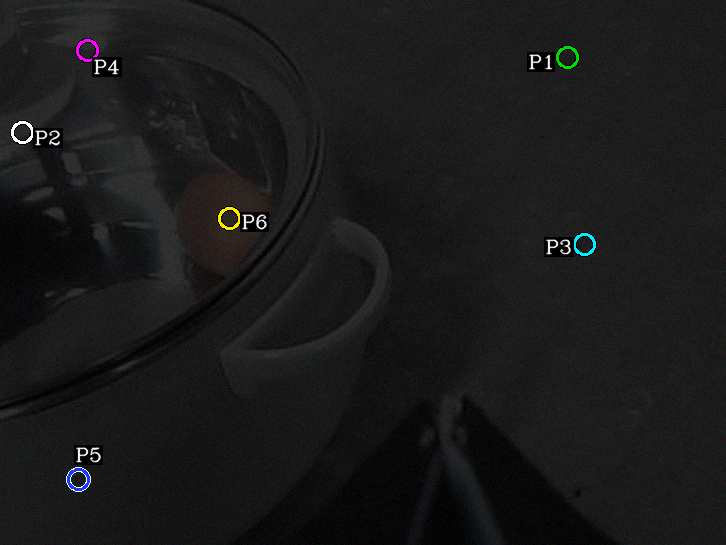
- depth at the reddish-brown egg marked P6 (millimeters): 430
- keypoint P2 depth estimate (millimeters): 340
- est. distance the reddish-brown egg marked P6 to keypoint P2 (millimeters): 109
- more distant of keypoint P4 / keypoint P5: keypoint P4
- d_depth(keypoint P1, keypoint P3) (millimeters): 116
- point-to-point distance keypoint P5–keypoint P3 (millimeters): 283
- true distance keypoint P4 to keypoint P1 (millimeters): 307
